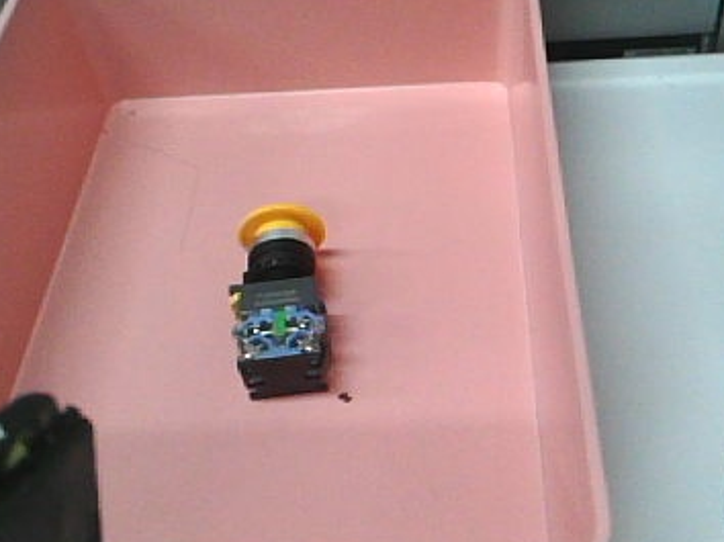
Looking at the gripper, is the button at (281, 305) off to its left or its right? Left.
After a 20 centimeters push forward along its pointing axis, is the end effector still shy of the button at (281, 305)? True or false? True.
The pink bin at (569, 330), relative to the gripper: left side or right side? Right.
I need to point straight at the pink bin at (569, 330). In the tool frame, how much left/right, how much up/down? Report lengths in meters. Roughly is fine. Right 0.05 meters and down 0.08 meters.
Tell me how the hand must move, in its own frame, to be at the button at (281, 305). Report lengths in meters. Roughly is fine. Left 0.05 meters, down 0.12 meters and forward 0.26 meters.
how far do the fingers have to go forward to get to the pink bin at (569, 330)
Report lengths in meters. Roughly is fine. 0.17 meters.
